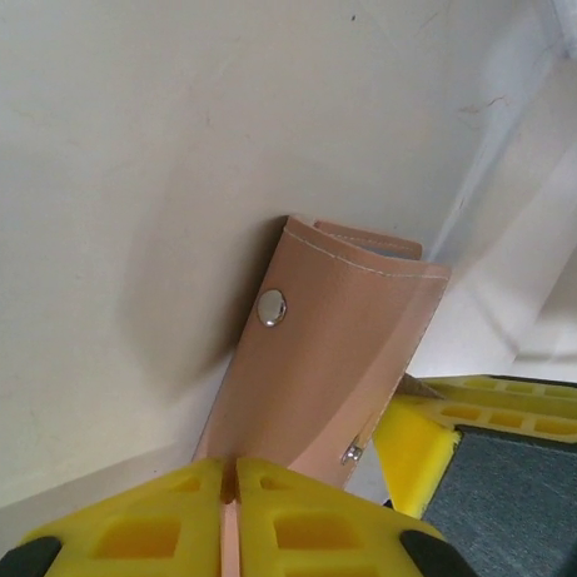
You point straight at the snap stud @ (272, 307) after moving 0.8cm to the right and 3.1cm up.
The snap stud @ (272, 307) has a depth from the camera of 9.1cm.
